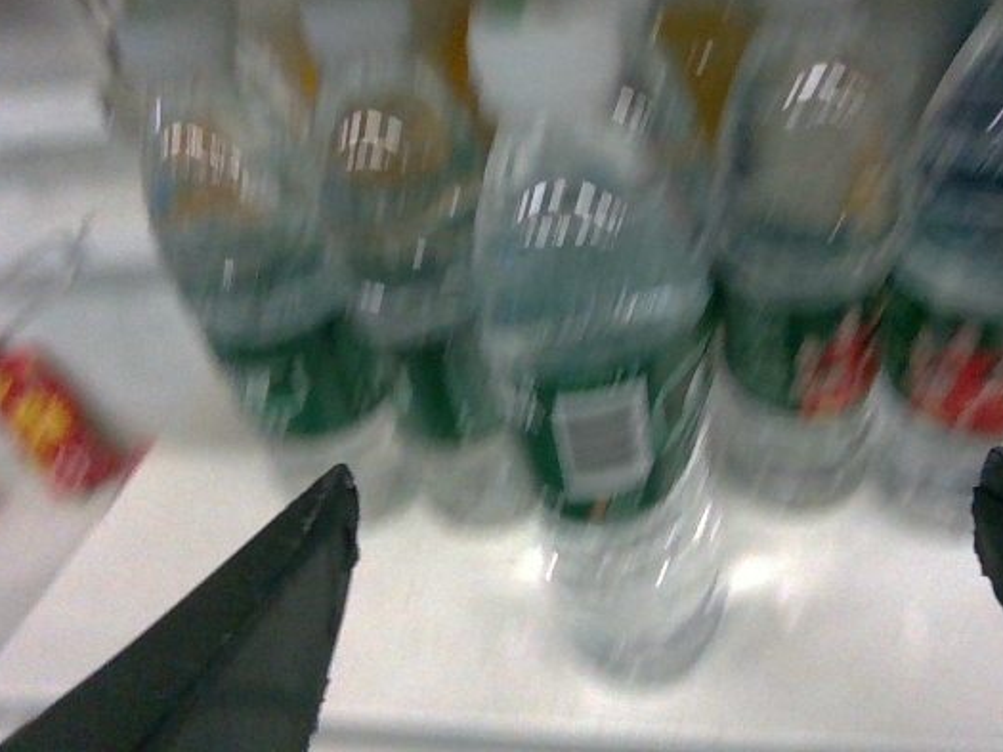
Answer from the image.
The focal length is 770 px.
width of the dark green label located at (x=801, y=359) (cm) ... 5.4
